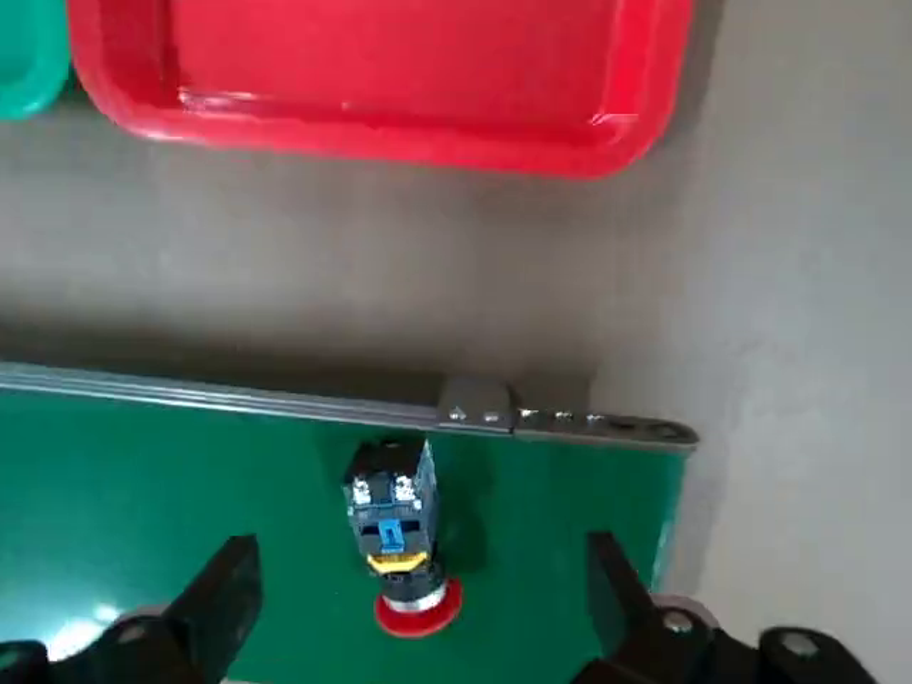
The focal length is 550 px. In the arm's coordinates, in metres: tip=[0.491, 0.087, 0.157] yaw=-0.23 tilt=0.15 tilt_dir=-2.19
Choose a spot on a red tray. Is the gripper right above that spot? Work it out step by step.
Red tray: pixel (539, 86)
Spot straight below the gripper: (450, 414)
Gap right in the image ≈ 0.040 m
Gap up in the image ≈ 0.145 m
Image right, in the arm's axes = (cos(yaw), sin(yaw)) = (cos(-0.23), sin(-0.23)) = (0.974, -0.228)
Image up, in the arm's axes = (-sin(yaw), cos(yaw)) = (0.228, 0.974)
Move = gap right × image right + gap up × image up = 0.040 × (0.974, -0.228) + 0.145 × (0.228, 0.974) = (0.072, 0.132) m
New position = tip + move = (0.491, 0.087) + (0.072, 0.132) = (0.563, 0.219) m
Length of the move = √(0.072² + 0.132²) = 0.150 m
Lined up (within 0.02 m)? 0.150 ≥ 0.02, so no
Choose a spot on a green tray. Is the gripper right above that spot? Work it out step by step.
Green tray: pixel (33, 24)
Spot straight below the gripper: (450, 414)
Gap right in the image ≈ -0.202 m
Gap up in the image ≈ 0.177 m
Image right, in the arm's axes = (cos(yaw), sin(yaw)) = (cos(-0.23), sin(-0.23)) = (0.974, -0.228)
Image up, in the arm's axes = (-sin(yaw), cos(yaw)) = (0.228, 0.974)
Move = gap right × image right + gap up × image up = -0.202 × (0.974, -0.228) + 0.177 × (0.228, 0.974) = (-0.156, 0.218) m
New position = tip + move = (0.491, 0.087) + (-0.156, 0.218) = (0.335, 0.305) m
Length of the move = √((-0.156)² + 0.218²) = 0.268 m
Lined up (within 0.02 m)? 0.268 ≥ 0.02, so no
